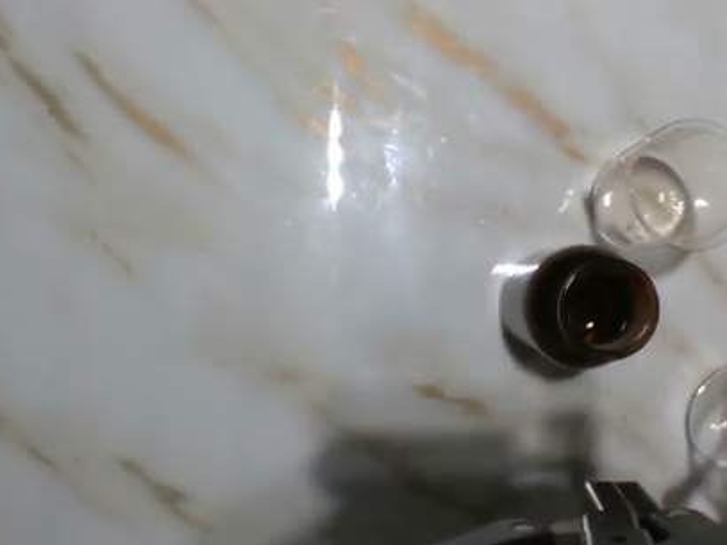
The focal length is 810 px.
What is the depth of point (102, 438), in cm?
39.7
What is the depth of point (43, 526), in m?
0.395
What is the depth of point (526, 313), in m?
0.358
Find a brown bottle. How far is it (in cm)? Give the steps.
Position in the image: (579, 295)
Opposite edges: (566, 249), (593, 364)
Span in the image = √((593 - 566)² + (364 - 249)²) = 118 px
Real span ≈ 5.1 cm
Distance = focal length · real span / span in the image = 810 · 5.1 / 118 = 35.0 cm
